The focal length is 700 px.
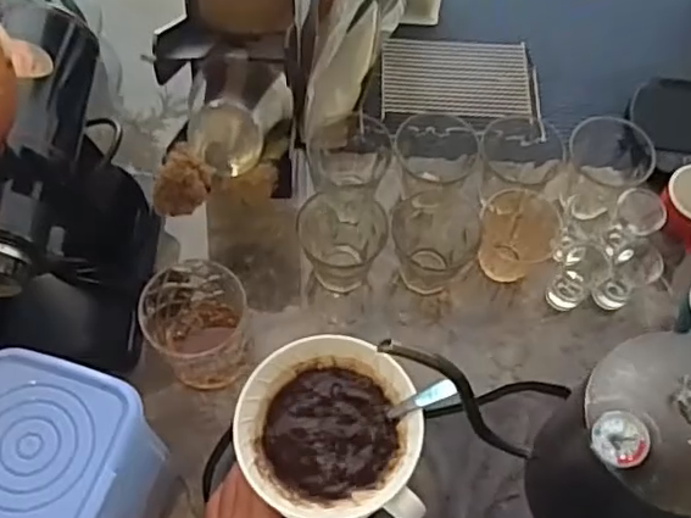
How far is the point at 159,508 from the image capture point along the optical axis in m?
0.57

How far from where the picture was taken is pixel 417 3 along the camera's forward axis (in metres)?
0.80

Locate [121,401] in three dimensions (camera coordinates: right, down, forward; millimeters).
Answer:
(-135, 87, 423)

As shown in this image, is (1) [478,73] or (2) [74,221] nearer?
(2) [74,221]

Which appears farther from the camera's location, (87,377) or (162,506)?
(162,506)

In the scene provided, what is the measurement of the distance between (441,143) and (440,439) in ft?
0.94

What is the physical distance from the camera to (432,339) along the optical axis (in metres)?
0.65

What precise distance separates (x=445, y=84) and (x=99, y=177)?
35.3 cm

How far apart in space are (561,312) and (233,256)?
323 mm

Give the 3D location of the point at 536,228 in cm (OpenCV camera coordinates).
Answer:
(18.2, -2.8, 66.1)

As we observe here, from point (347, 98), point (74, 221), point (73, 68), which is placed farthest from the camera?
point (347, 98)

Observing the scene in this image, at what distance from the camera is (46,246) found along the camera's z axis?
0.48 meters

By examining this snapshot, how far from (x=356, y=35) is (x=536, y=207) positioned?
0.25m

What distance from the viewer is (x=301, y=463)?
42.9 cm

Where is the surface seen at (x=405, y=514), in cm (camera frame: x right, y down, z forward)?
(3.6, 15.4, 41.3)

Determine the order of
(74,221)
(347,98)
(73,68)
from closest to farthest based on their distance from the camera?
(73,68)
(74,221)
(347,98)

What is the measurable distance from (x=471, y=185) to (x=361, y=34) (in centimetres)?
18.6

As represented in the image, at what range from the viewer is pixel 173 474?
58.6cm

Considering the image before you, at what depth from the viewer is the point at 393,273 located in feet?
2.29

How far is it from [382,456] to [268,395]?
8.2cm

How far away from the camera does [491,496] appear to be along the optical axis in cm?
56.7

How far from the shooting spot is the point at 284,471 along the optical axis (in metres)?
0.43

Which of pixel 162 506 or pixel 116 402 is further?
pixel 162 506
